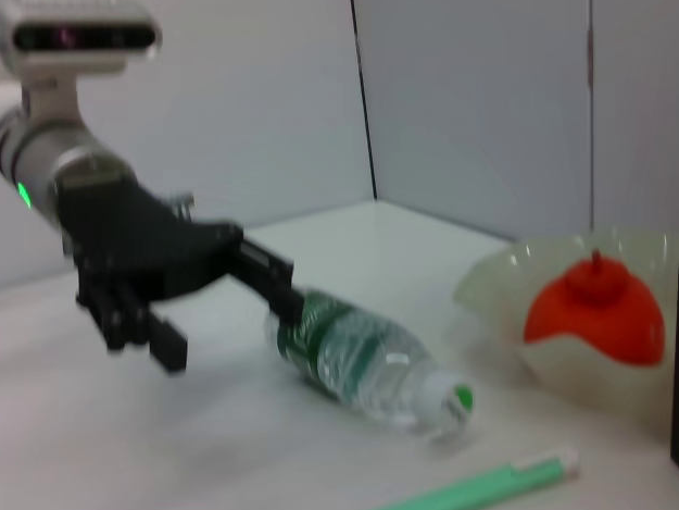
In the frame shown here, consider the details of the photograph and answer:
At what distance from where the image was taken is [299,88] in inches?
34.42

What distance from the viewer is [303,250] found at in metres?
0.775

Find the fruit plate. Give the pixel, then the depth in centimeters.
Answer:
(495, 289), 48.5 centimeters

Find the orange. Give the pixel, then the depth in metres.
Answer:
[592, 312], 0.416 metres

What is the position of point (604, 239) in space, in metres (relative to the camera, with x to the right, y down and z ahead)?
(0.209, -0.012, 0.520)

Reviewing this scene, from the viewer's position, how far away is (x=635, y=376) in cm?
35.3

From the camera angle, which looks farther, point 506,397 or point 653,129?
point 653,129

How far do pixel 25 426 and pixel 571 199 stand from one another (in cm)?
49.5

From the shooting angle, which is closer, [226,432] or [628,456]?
[628,456]

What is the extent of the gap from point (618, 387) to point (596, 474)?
0.053 m

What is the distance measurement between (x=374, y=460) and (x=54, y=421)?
9.34 inches

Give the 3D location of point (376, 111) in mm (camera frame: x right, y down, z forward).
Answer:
(51, -196, 901)

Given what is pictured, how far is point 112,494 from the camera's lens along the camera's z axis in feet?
1.245

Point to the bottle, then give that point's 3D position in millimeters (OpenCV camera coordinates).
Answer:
(363, 359), at (15, 64, 404)

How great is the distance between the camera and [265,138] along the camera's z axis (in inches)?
34.46

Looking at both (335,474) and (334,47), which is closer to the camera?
(335,474)

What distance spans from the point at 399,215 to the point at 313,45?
0.249 m

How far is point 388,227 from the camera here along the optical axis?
2.689ft

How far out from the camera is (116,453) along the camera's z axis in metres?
0.419

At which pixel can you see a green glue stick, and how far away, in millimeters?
[477,492], 329 millimeters

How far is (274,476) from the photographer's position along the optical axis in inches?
14.79
